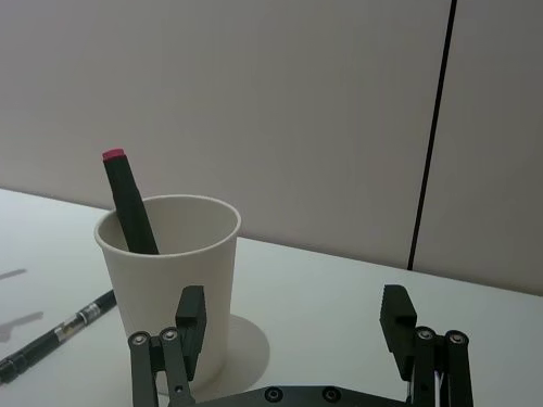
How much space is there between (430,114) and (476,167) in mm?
62

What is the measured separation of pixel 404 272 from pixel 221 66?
0.904 ft

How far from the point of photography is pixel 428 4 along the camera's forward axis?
34.3 centimetres

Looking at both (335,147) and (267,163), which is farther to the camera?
(267,163)

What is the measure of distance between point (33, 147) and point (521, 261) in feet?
1.925

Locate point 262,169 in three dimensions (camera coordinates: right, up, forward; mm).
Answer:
(-10, 35, 453)

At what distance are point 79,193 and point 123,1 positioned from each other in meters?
0.253

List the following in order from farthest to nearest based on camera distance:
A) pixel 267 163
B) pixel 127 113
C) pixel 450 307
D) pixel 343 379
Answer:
1. pixel 127 113
2. pixel 267 163
3. pixel 450 307
4. pixel 343 379

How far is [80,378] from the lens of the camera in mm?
289

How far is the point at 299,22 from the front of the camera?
0.384 metres

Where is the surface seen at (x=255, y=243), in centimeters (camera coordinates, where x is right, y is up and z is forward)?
(-1.8, -4.5, 47.9)

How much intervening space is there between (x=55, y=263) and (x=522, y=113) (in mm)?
452

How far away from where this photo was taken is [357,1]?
1.184 ft

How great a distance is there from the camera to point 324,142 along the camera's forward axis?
41.7cm

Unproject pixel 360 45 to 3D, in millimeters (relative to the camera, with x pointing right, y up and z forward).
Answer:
(77, 138, 373)

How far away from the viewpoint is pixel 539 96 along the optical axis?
0.339 meters

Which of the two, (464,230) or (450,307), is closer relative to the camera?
(450,307)

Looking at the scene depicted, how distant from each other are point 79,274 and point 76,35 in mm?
266

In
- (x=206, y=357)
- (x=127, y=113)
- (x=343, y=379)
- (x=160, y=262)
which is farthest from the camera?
(x=127, y=113)

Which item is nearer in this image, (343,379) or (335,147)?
(343,379)

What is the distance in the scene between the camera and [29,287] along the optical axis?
389 millimetres

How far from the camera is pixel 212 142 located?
46.2cm

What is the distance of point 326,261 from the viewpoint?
1.464 feet
